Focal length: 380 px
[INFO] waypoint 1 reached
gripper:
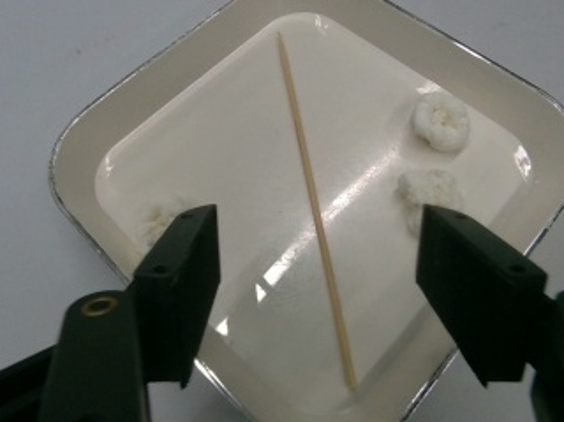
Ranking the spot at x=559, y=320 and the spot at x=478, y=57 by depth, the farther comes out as the spot at x=478, y=57.
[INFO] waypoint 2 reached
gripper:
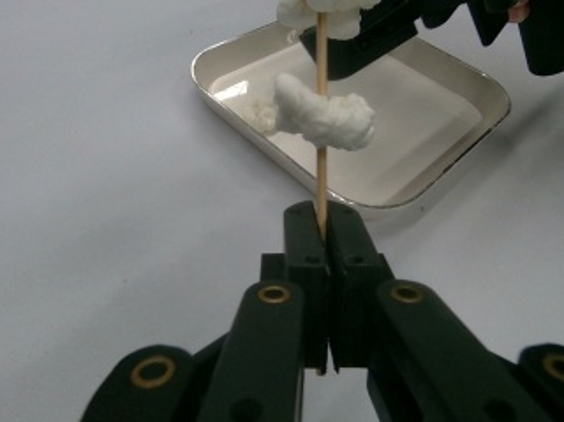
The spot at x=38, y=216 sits 6.7 in from the camera.
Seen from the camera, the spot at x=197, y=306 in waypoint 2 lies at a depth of 6.0 in.
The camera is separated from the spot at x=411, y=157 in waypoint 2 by 8.4 in.
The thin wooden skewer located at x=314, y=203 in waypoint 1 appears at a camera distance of 5.7 in.
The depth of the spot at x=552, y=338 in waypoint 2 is 6.2 in.
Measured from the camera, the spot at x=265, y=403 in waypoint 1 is 4.3 in away.
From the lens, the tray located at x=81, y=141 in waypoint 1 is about 5.7 in away.
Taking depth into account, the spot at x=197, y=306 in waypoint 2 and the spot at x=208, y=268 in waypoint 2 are 0.7 in apart.
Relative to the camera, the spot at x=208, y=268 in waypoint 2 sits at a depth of 6.4 in.
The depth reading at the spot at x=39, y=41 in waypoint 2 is 9.8 in.
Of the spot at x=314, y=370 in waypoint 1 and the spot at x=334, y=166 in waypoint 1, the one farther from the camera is the spot at x=334, y=166 in waypoint 1.
